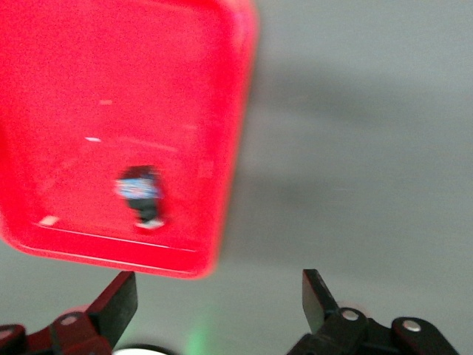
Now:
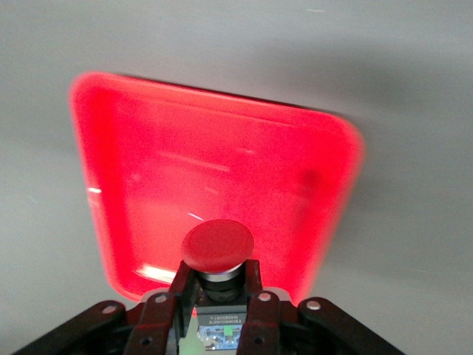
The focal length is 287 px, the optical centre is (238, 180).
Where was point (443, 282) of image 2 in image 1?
[358, 199]
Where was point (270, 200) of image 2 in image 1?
[171, 110]
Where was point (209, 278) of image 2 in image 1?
moved
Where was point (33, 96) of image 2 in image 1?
out of view
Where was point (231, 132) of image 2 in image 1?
[114, 17]
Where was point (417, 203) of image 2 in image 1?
[324, 104]
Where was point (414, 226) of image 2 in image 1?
[324, 133]
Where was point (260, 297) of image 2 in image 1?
on the gripper
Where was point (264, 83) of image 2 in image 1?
out of view
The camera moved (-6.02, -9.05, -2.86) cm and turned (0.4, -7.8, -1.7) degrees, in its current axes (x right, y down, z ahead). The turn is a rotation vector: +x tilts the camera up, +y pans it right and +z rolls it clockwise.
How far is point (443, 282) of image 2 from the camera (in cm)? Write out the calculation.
Match in image 1: (358, 199)
Lens distortion: small
Without the rotation = (358, 199) rotated by (-0.4, 7.8, 1.7) degrees = (406, 207)
Disparity in y = 207 − 282 = -75 px
Pixels from centre = 207 − 180 = 27 px
Depth = (focal length × move down − pixels from centre × move ahead) / disparity = (287 × (-9.05) − 27 × (-2.86)) / (-75) = (-2597.35 − (-77.22)) / (-75) = -2520.13 / (-75) = 33.6 cm
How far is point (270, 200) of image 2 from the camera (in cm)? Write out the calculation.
Match in image 1: (171, 110)
Lens distortion: small
Without the rotation = (171, 110) rotated by (-0.4, 7.8, 1.7) degrees = (213, 112)
Disparity in y = 112 − 200 = -88 px
Pixels from centre = 112 − 180 = -68 px
Depth = (focal length × move down − pixels from centre × move ahead) / disparity = (287 × (-9.05) − (-68) × (-2.86)) / (-88) = (-2597.35 − 194.48) / (-88) = -2791.83 / (-88) = 31.7 cm
